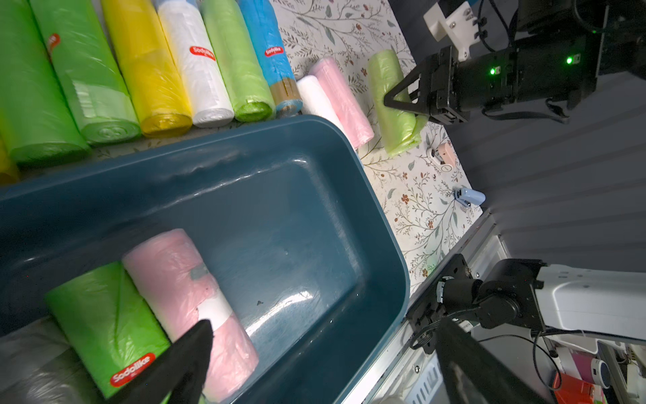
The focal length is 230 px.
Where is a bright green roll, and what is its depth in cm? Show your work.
Pixel: (247, 87)
Edges: (219, 65), (255, 53)
Span in the image = √((255 - 219)² + (65 - 53)²) = 38 px
Real span ≈ 4.6 cm
Distance from the camera = focal length · real span / span in the image = 230 · 4.6 / 38 = 27.8 cm
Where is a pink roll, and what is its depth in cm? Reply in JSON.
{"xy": [173, 279], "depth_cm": 17.5}
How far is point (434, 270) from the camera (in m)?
0.42
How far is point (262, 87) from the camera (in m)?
0.27
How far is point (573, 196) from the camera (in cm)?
46.8
